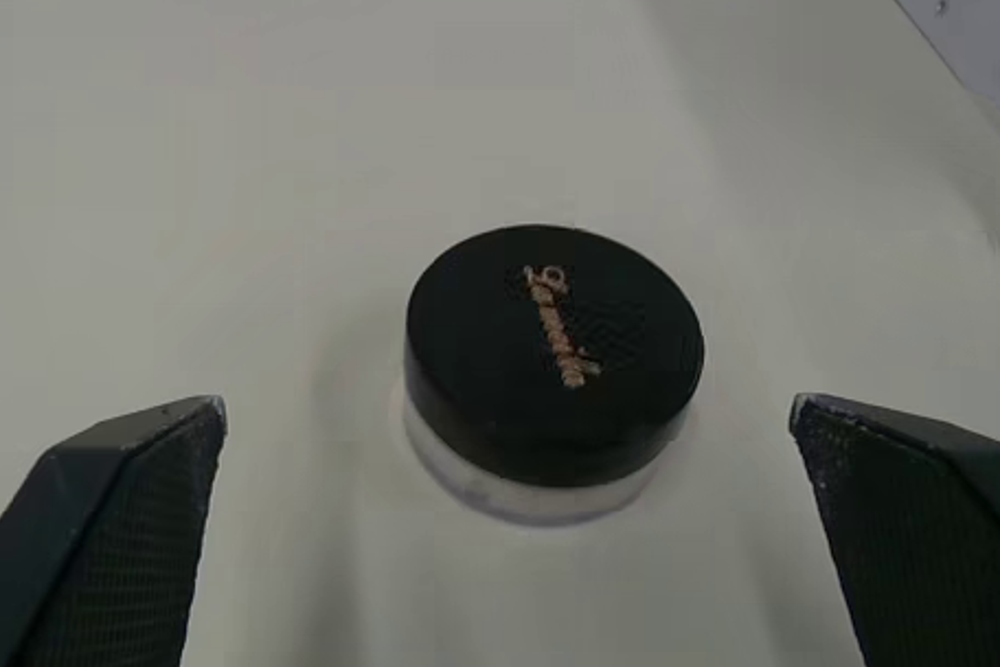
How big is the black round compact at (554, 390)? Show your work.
True size ~ 5.5 cm
Edges: (554, 227), (554, 521)
Apparent size = 521 - 227 = 294 px
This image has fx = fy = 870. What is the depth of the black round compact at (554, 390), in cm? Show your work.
Distance = focal length * true size / apparent size = 870 * 5.5 / 294 = 16.3 cm
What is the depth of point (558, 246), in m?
0.16
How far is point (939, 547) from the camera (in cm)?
7.4
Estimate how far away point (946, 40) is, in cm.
26.4
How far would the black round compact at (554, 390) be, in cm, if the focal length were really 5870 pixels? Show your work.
Distance = focal length * true size / apparent size = 5870 * 5.5 / 294 = 109.8 cm
